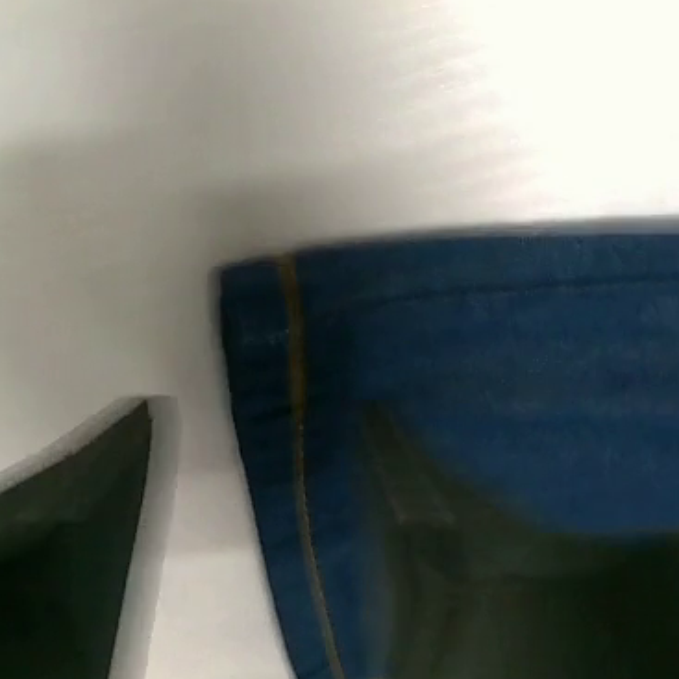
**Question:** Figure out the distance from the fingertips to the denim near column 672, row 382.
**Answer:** 9.2cm.

